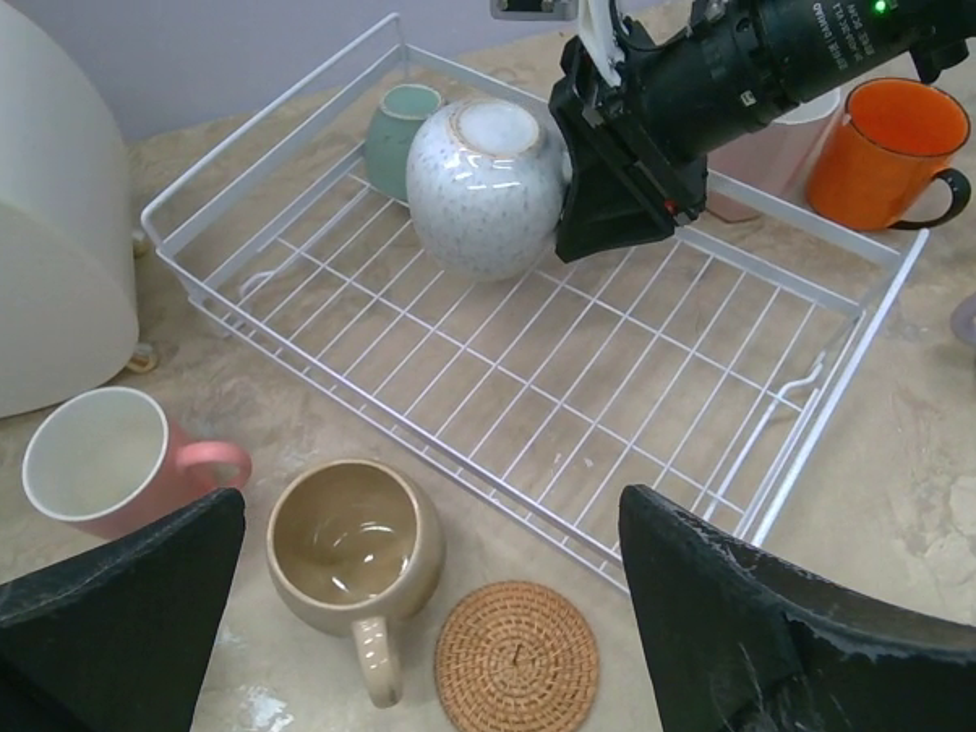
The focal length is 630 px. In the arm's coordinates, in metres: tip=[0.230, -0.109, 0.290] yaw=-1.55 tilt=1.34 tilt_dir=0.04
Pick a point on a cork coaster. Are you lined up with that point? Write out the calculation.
Cork coaster: at (516, 651)
Going straight down, the gripper lands at: (480, 651)
Gap right in the image ≈ 0.022 m
Gap up in the image ≈ 0.000 m
Image right, in the arm's axes = (cos(yaw), sin(yaw)) = (cos(-1.55), sin(-1.55)) = (0.021, -1.000)
Image up, in the arm's axes = (-sin(yaw), cos(yaw)) = (1.000, 0.021)
Move = gap right × image right + gap up × image up = 0.022 × (0.021, -1.000) + 0.000 × (1.000, 0.021) = (0.000, -0.022) m
New position = tip + move = (0.230, -0.109) + (0.000, -0.022) = (0.230, -0.131) m
Length of the move = √(0.000² + (-0.022)²) = 0.022 m
Lined up (within 0.02 m)? 0.022 ≥ 0.02, so no
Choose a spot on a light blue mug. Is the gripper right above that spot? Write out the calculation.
Light blue mug: at (409, 104)
Going straight down, the gripper lands at: (480, 651)
Gap right in the image ≈ -0.041 m
Gap up in the image ≈ 0.370 m
Image right, in the arm's axes = (cos(yaw), sin(yaw)) = (cos(-1.55), sin(-1.55)) = (0.021, -1.000)
Image up, in the arm's axes = (-sin(yaw), cos(yaw)) = (1.000, 0.021)
Move = gap right × image right + gap up × image up = -0.041 × (0.021, -1.000) + 0.370 × (1.000, 0.021) = (0.369, 0.049) m
New position = tip + move = (0.230, -0.109) + (0.369, 0.049) = (0.599, -0.060) m
Length of the move = √(0.369² + 0.049²) = 0.372 m
Lined up (within 0.02 m)? 0.372 ≥ 0.02, so no
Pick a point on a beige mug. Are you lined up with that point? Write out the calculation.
Beige mug: at (354, 535)
Going straight down, the gripper lands at: (480, 651)
Gap right in the image ≈ -0.077 m
Gap up in the image ≈ 0.067 m
Image right, in the arm's axes = (cos(yaw), sin(yaw)) = (cos(-1.55), sin(-1.55)) = (0.021, -1.000)
Image up, in the arm's axes = (-sin(yaw), cos(yaw)) = (1.000, 0.021)
Move = gap right × image right + gap up × image up = -0.077 × (0.021, -1.000) + 0.067 × (1.000, 0.021) = (0.065, 0.078) m
New position = tip + move = (0.230, -0.109) + (0.065, 0.078) = (0.295, -0.031) m
Length of the move = √(0.065² + 0.078²) = 0.102 m
Lined up (within 0.02 m)? 0.102 ≥ 0.02, so no
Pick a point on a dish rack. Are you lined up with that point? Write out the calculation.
Dish rack: at (681, 365)
Going straight down, the gripper lands at: (480, 651)
Gap right in the image ≈ 0.156 m
Gap up in the image ≈ 0.201 m
Image right, in the arm's axes = (cos(yaw), sin(yaw)) = (cos(-1.55), sin(-1.55)) = (0.021, -1.000)
Image up, in the arm's axes = (-sin(yaw), cos(yaw)) = (1.000, 0.021)
Move = gap right × image right + gap up × image up = 0.156 × (0.021, -1.000) + 0.201 × (1.000, 0.021) = (0.204, -0.152) m
New position = tip + move = (0.230, -0.109) + (0.204, -0.152) = (0.434, -0.261) m
Length of the move = √(0.204² + (-0.152)²) = 0.254 m
Lined up (within 0.02 m)? 0.254 ≥ 0.02, so no
